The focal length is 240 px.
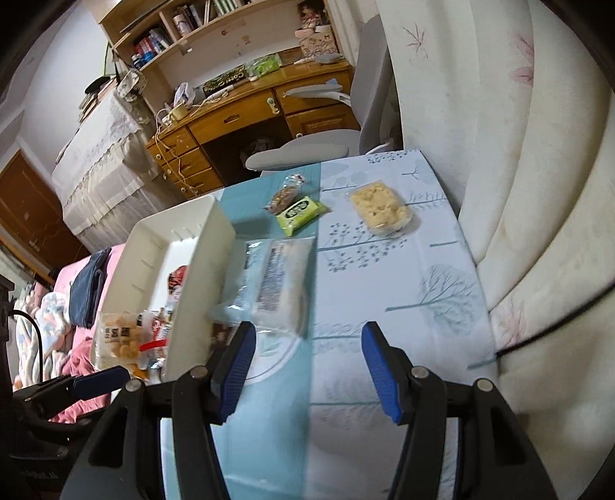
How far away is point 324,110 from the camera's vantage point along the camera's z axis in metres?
0.904

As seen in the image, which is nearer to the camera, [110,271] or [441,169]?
[441,169]

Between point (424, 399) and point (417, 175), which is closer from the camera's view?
point (424, 399)

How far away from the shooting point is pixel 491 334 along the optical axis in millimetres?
210

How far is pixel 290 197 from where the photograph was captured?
15.19 inches

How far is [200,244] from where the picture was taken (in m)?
0.303

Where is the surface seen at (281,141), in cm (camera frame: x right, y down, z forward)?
(-19.5, -87.3, 149.8)

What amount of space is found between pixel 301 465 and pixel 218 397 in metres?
0.228

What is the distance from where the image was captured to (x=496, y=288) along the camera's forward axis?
8.07 inches

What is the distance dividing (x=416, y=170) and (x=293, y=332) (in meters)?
0.347

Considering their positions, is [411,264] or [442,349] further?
[411,264]

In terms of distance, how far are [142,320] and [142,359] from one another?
68 millimetres

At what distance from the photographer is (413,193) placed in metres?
0.348

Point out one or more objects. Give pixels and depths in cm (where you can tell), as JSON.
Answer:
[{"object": "wooden desk", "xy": [238, 115], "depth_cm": 92.2}, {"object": "grey chair", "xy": [326, 142]}, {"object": "white bin", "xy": [200, 246], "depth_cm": 30.1}, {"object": "pale cake", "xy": [380, 207], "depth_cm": 31.6}, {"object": "green packet", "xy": [301, 213], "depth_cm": 36.7}, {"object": "large clear bag", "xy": [273, 280]}]

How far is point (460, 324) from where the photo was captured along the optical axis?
23.2cm

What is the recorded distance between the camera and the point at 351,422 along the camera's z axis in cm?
21.4

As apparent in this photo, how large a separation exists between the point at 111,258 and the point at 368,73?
1229 millimetres

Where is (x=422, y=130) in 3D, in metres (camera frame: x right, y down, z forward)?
(0.214, -0.252, 0.353)
